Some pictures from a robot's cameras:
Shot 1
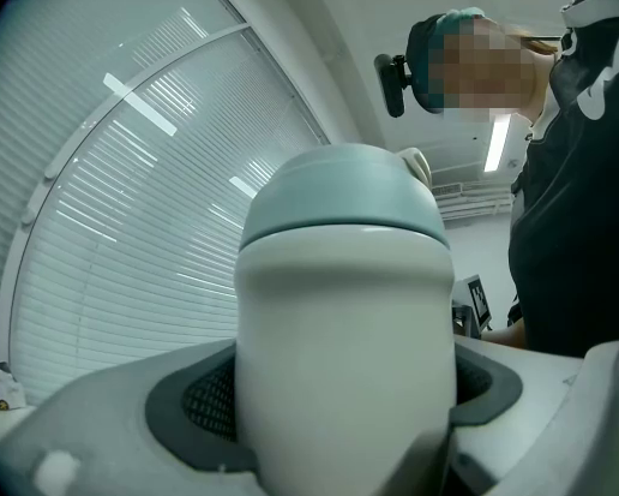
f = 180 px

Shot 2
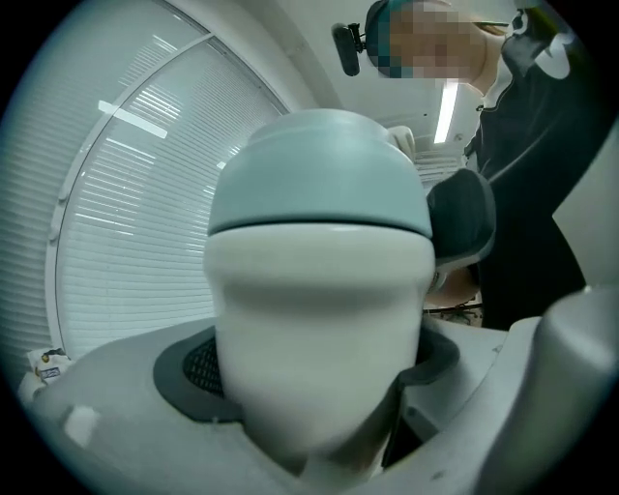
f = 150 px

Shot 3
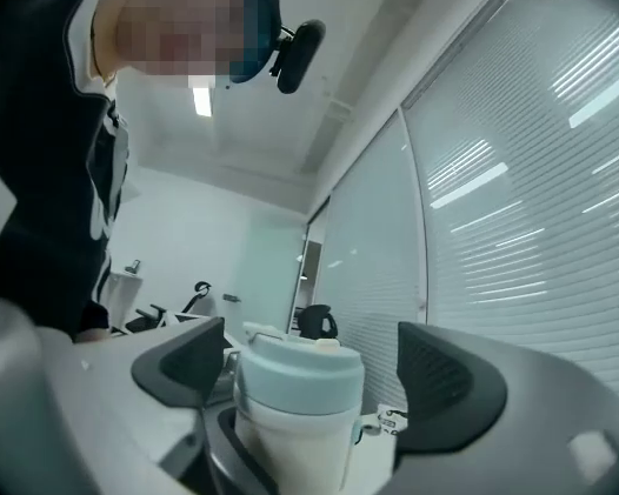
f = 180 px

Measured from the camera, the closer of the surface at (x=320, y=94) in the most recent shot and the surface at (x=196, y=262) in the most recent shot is the surface at (x=320, y=94) in the most recent shot.
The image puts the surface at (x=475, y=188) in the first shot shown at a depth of 2116 mm.
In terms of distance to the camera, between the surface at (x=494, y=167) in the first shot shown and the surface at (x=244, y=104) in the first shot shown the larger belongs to the surface at (x=494, y=167) in the first shot shown.
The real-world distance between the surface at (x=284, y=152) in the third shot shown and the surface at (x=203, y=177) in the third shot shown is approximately 1402 mm.
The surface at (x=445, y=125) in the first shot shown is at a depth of 1645 mm.
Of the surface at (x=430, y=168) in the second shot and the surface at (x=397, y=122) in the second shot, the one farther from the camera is the surface at (x=430, y=168) in the second shot.
